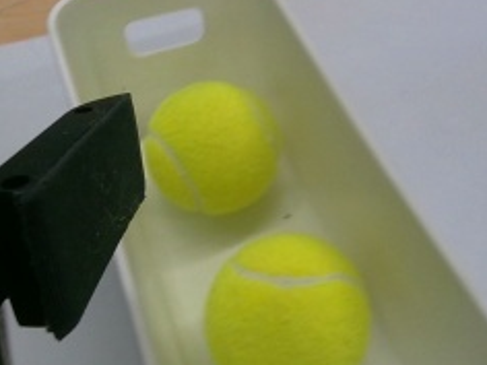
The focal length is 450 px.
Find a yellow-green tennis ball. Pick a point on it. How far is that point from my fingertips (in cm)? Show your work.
Where the fingertips would meet: at (320, 137), depth ≈ 10.8 cm
Yellow-green tennis ball: at (287, 316), depth ≈ 16.6 cm
Forward = object depth - fingertip depth = 16.6 - 10.8 = 5.8 cm
Right of the fingertips ≈ -1.0 cm
Down from the fingertips ≈ 6.4 cm
Straight-line distance = √(forward² + right² + down²) = √(5.8² + (-1.0)² + 6.4²) = 8.7 cm
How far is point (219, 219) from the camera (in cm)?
24.3
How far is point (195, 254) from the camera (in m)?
0.232
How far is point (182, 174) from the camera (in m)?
0.208
